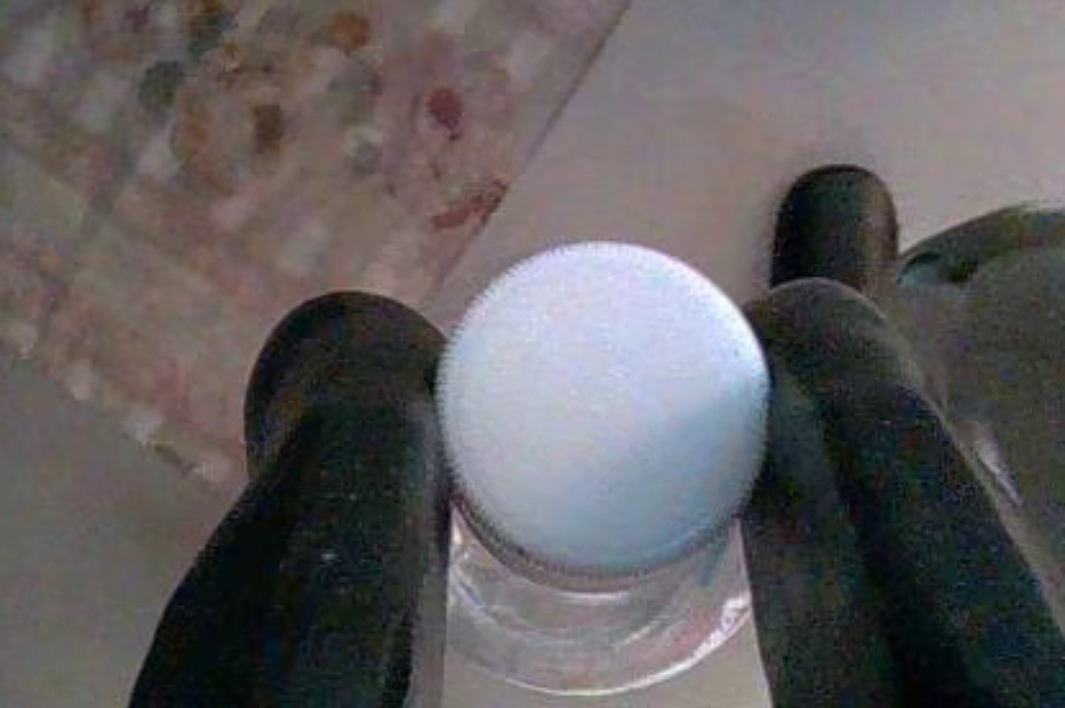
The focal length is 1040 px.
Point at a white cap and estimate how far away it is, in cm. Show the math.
Pixel: (599, 406)
Edges: (604, 244), (604, 575)
Span in pixels = 575 - 244 = 331 px
Physical span: about 2.7 cm
Distance = focal length * physical span / span in pixels = 1040 * 2.7 / 331 = 8.5 cm
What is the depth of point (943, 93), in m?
0.593
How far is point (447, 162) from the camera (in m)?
0.640
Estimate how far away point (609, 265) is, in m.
0.087
